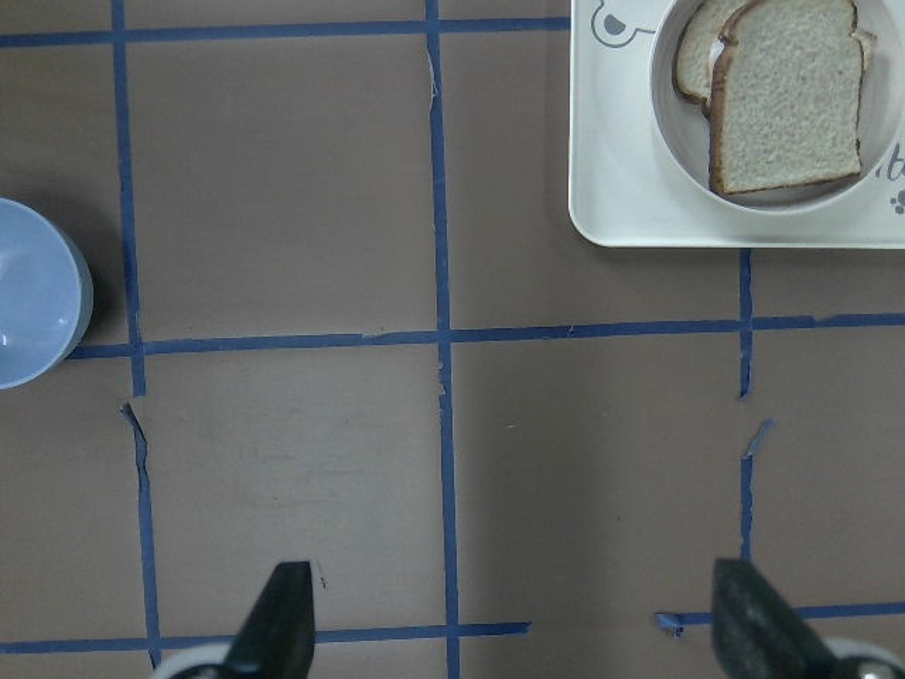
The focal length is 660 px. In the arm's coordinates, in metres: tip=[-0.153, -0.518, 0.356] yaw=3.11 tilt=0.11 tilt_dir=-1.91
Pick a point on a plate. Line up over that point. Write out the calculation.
Plate: pixel (676, 143)
Where the gripper would land: (461, 410)
Gap right in the picture ≈ 0.172 m
Gap up in the picture ≈ 0.208 m
Picture right, in the arm's axes = (cos(yaw), sin(yaw)) = (cos(3.11), sin(3.11)) = (-1.000, 0.032)
Picture up, in the arm's axes = (-sin(yaw), cos(yaw)) = (-0.032, -1.000)
Move = gap right × picture right + gap up × picture up = 0.172 × (-1.000, 0.032) + 0.208 × (-0.032, -1.000) = (-0.179, -0.202) m
New position = tip + move = (-0.153, -0.518) + (-0.179, -0.202) = (-0.332, -0.720) m
Distance to move = √((-0.179)² + (-0.202)²) = 0.270 m
Already lined up (within 0.02 m)? 0.270 ≥ 0.02, so no
